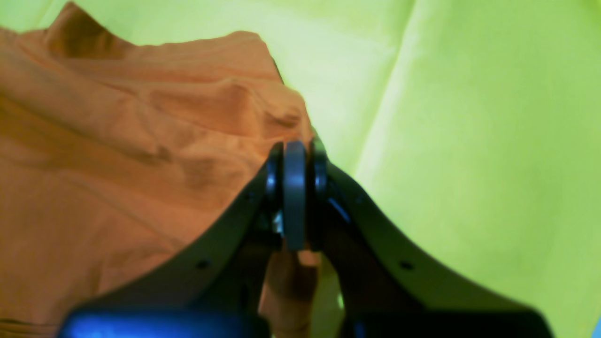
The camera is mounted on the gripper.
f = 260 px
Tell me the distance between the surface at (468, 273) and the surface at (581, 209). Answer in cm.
~9.6 centimeters
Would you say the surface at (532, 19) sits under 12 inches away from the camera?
yes
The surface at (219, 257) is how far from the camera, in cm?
~5.8 centimeters
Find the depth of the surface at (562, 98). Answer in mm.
~186 millimeters
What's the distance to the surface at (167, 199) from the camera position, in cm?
~15.3 centimeters
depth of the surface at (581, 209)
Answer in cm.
~17.4 centimeters
